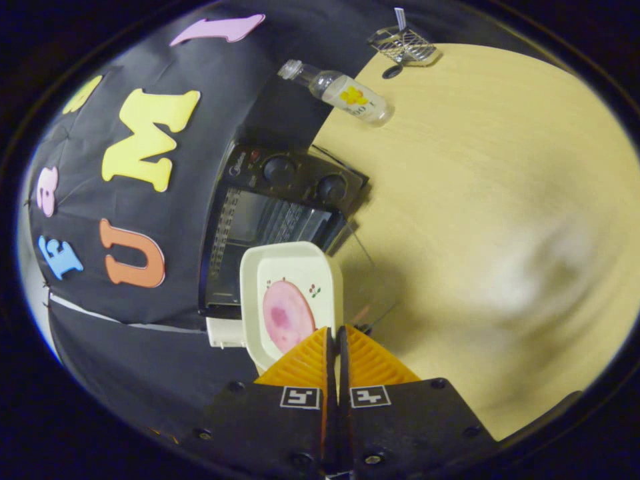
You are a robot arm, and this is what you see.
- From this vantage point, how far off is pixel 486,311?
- 0.142 meters
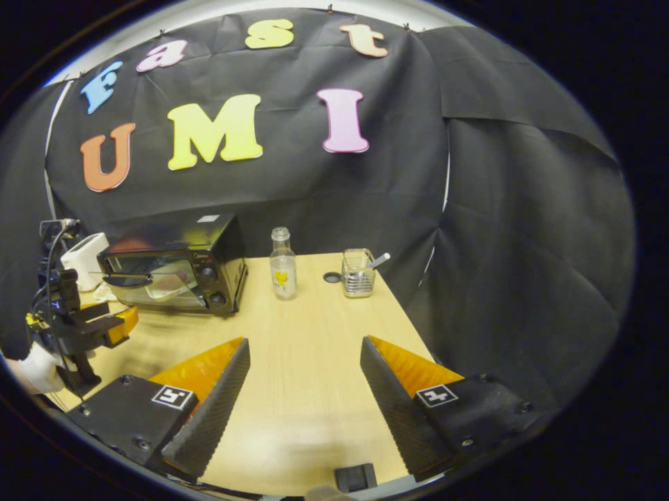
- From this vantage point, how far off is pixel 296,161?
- 0.708 meters
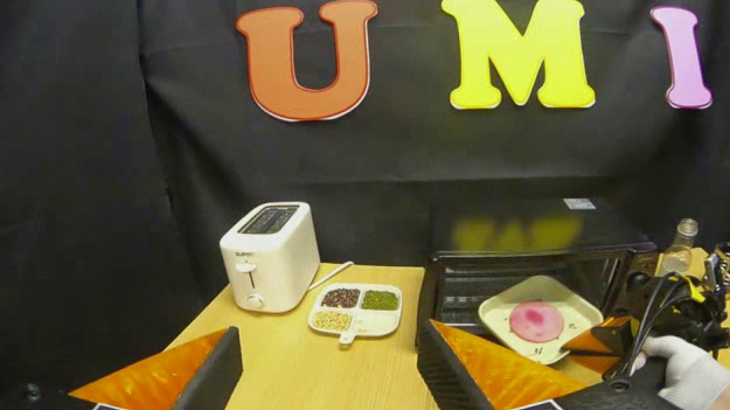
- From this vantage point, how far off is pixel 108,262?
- 0.626 meters
